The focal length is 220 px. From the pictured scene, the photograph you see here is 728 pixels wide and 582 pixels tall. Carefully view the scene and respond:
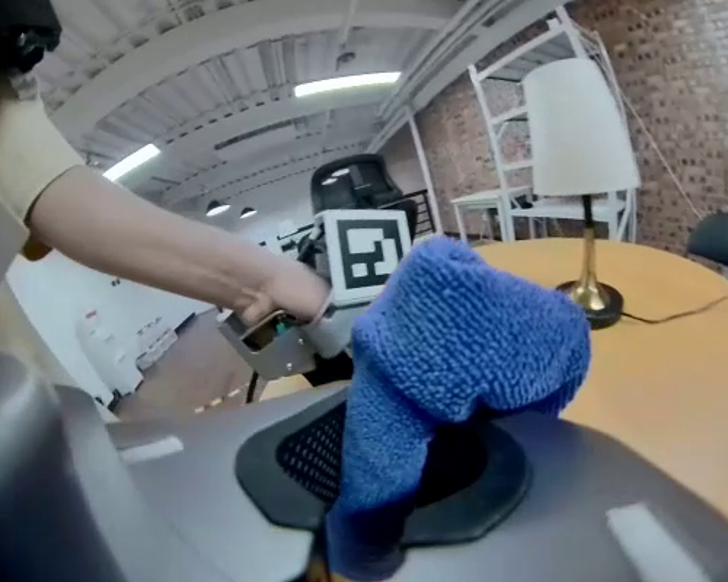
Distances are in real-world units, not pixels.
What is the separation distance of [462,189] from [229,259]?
11.356 ft

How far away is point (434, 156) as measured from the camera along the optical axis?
10.114 feet

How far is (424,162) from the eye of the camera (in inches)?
130.62

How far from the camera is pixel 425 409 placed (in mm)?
65

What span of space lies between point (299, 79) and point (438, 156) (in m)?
2.333

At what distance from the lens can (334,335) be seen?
14.7 cm

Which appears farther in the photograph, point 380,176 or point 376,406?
point 380,176

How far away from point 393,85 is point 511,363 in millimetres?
3856

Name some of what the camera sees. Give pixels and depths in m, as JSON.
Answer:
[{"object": "cloth", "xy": [469, 332], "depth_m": 0.060}]

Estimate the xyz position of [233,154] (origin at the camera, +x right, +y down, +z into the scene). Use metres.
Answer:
(-2.312, -2.284, 3.147)

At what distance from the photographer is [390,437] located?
7.1 cm

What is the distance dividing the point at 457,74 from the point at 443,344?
11.102 ft

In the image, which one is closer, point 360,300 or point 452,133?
point 360,300

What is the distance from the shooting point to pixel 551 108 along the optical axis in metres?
0.159

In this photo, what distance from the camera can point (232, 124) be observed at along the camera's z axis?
8.168 feet

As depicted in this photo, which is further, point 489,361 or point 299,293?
point 299,293

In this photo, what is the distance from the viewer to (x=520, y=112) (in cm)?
108.1

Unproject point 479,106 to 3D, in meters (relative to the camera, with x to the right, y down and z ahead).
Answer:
(1.325, -2.185, 1.867)
